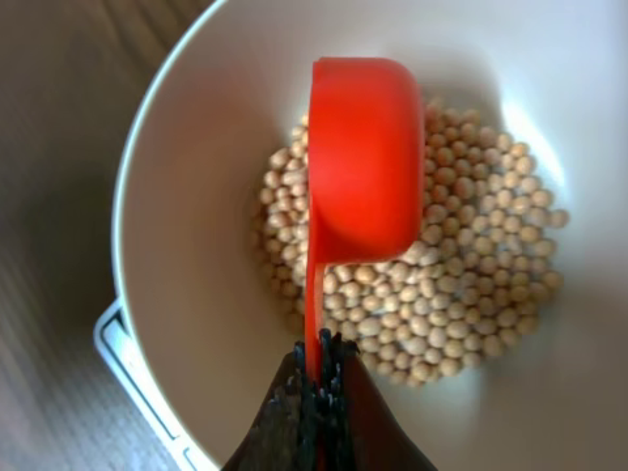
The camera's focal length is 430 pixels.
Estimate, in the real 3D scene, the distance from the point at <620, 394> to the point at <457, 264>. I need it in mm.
62 mm
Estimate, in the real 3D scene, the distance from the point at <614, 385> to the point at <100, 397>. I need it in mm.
233 mm
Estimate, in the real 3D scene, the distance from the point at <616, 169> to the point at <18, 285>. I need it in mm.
295 mm
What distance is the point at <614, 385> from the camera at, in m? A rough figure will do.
0.12 m
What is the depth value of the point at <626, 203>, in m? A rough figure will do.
0.13 m
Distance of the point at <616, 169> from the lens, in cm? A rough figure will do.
13 cm
